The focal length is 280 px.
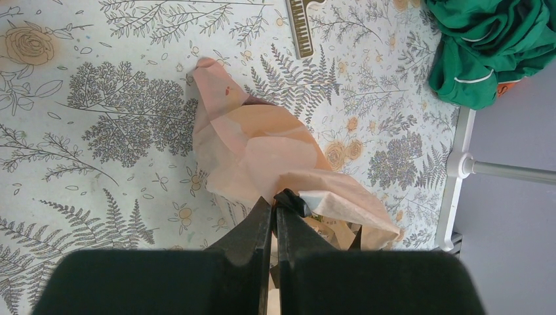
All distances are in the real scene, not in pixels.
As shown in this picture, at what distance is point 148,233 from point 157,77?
0.148 metres

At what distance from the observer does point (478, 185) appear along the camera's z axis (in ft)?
2.139

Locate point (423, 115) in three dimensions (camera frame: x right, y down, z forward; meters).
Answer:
(0.260, -0.082, 0.507)

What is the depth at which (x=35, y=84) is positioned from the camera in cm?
20.9

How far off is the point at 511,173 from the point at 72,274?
0.654m

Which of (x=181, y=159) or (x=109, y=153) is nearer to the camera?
(x=109, y=153)

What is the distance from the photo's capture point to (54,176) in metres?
0.223

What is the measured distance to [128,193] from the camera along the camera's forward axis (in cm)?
25.6

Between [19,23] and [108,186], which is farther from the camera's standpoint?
[108,186]

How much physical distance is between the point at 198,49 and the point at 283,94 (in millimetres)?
108

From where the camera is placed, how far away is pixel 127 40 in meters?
0.236

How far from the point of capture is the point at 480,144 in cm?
63.5

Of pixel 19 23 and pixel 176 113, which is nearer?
pixel 19 23

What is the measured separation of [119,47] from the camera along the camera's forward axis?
9.22 inches

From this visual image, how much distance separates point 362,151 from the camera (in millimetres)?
429

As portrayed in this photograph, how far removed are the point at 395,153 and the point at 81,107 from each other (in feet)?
1.439

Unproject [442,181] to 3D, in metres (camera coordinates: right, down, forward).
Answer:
(0.341, 0.044, 0.587)

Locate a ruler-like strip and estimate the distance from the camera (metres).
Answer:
(303, 26), 0.321 metres
